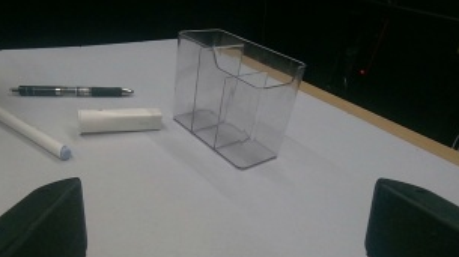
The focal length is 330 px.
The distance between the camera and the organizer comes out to 29.2 centimeters.
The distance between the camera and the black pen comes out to 40.2 centimeters.
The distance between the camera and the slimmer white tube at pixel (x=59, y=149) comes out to 30.1 centimeters.
